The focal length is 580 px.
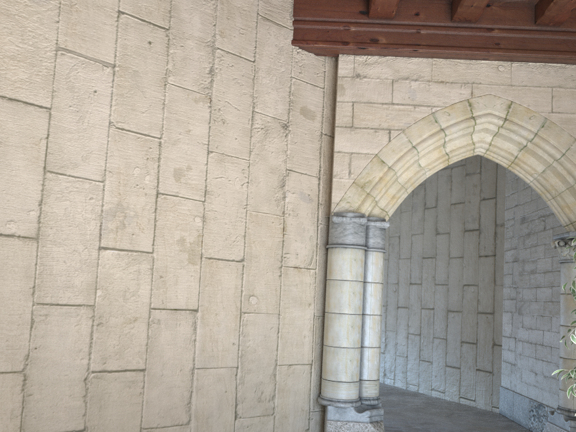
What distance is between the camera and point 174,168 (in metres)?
3.49

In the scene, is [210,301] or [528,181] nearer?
[210,301]

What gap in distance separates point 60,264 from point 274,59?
2.04m

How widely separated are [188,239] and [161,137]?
626 mm

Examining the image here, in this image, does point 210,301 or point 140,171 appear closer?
point 140,171

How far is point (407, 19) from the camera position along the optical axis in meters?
4.21

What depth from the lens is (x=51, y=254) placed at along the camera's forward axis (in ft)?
9.76

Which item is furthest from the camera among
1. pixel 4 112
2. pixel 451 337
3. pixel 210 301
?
pixel 451 337

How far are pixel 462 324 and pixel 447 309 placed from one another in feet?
0.99

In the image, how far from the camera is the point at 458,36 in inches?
166

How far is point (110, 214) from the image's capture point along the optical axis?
3.20 meters

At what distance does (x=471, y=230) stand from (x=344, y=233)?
3543 millimetres

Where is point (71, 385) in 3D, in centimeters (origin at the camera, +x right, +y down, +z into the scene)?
(-114, 89, 299)

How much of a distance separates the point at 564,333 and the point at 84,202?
342 cm

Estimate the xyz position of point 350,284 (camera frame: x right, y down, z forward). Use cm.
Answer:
(44, 48, 403)

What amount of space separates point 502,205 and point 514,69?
2742 mm

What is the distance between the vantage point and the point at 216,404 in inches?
140

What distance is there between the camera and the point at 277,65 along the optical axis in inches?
161

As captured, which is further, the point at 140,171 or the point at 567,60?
the point at 567,60

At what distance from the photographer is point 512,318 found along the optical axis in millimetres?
6231

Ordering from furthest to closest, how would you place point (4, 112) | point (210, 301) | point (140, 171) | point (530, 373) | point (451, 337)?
1. point (451, 337)
2. point (530, 373)
3. point (210, 301)
4. point (140, 171)
5. point (4, 112)

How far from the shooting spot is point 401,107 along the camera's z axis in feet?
14.0

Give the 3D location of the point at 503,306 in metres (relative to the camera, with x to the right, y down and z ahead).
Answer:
(2.42, 1.02, 6.52)
